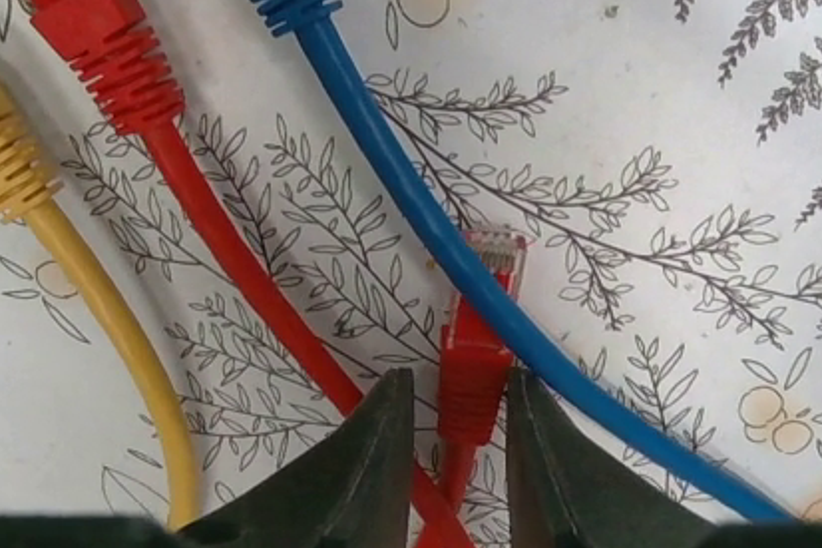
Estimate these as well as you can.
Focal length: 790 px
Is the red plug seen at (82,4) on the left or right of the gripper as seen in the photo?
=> left
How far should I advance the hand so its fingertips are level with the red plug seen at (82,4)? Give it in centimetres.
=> 2.1
